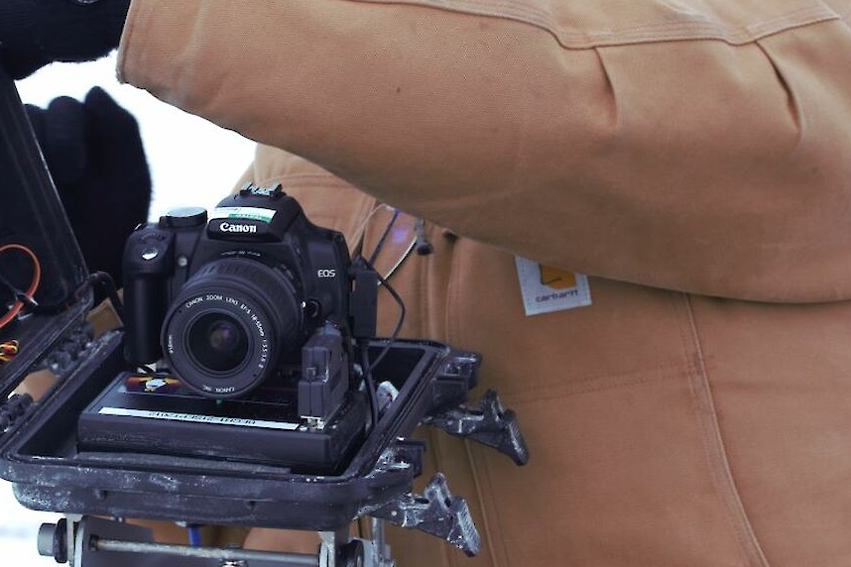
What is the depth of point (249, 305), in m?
1.084
